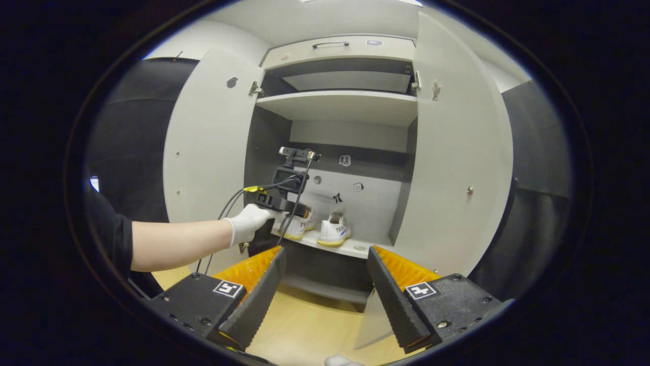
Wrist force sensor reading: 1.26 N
Give me the range from the camera to pixel (384, 158). (Unit: m) Digits only.
0.587
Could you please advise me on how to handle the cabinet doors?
Move them gently by their edges, keeping fingers and grippers clear of the hinges.
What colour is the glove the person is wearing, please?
White
How much farther away does pixel (232, 159) sit than pixel (423, 91), in m? Digits only.
0.177
Camera-to-pixel (226, 131) range, in m? Digits only.
0.359
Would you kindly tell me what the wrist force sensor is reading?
1.26 N
At what distance from the camera does the shoe cabinet at (350, 107) appear, in m? Digits only.
0.430
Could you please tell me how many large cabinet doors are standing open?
Two doors
